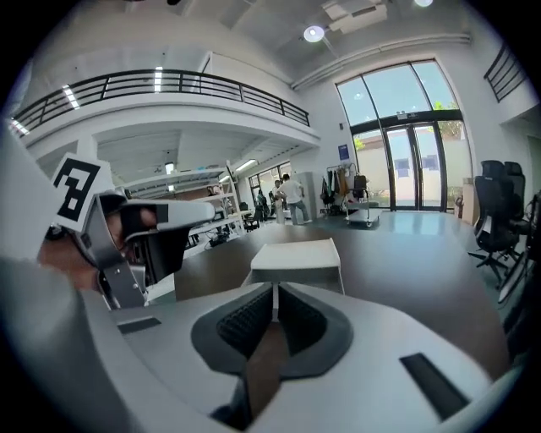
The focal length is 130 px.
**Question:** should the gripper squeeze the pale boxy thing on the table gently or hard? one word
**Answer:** gently

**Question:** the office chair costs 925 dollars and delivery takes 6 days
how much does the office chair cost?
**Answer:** 925 dollars

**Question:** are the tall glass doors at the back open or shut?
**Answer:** they look shut

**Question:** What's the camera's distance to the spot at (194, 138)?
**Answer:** 7.6 feet

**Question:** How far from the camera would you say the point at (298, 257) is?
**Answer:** 1.2 feet

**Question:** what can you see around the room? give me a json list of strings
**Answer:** ["white box-like object", "dark tabletop", "gripper", "black and white square marker", "office chairs", "glass doors", "balcony railing", "people", "ceiling lights"]

